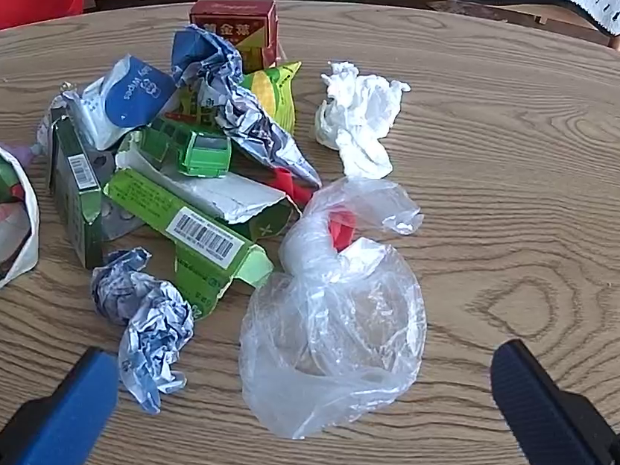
When the red box at (247,22) is moved to the green toy car, is the motion up or down in the image?
A. up
B. down
Answer: B. down
The green toy car wider than 4.6 cm?
A. No
B. Yes
Answer: A. No
Identify the direction, left or right, in which the green toy car must move to be horizontally centred in the picture.
A. right
B. left
Answer: A. right
